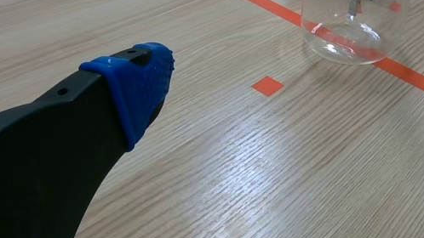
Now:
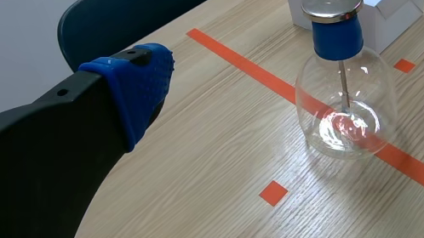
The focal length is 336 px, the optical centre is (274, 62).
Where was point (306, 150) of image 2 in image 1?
[304, 55]
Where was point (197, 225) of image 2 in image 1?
[176, 106]
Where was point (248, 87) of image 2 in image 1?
[237, 3]
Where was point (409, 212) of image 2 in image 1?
[414, 111]
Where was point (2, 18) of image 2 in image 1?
out of view
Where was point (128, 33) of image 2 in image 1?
out of view
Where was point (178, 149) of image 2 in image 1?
hidden
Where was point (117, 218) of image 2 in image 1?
hidden
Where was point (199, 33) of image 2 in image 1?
out of view
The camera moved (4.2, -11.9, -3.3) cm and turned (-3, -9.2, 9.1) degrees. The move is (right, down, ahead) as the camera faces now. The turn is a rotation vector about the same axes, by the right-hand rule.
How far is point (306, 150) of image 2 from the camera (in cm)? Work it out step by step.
Same point in image 1: (304, 55)
Lens distortion: small
Corrected for the turn = (304, 55) rotated by (3, 9.2, -9.1) degrees = (357, 28)
Disparity in y = 28 - 150 = -122 px
Pixels from centre = 28 - 62 = -34 px
Depth = (focal length · move down - pixels from centre · move ahead) / disparity = (336 · (-11.9) - (-34) · (-3.3)) / (-122) = (-3998.4 - 112.2) / (-122) = -4110.6 / (-122) = 33.7 cm
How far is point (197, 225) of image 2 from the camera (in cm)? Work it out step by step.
Same point in image 1: (176, 106)
Lens distortion: small
Corrected for the turn = (176, 106) rotated by (3, 9.2, -9.1) degrees = (239, 97)
Disparity in y = 97 - 225 = -128 px
Pixels from centre = 97 - 62 = 35 px
Depth = (focal length · move down - pixels from centre · move ahead) / disparity = (336 · (-11.9) - 35 · (-3.3)) / (-128) = (-3998.4 - (-115.5)) / (-128) = -3882.9 / (-128) = 30.3 cm
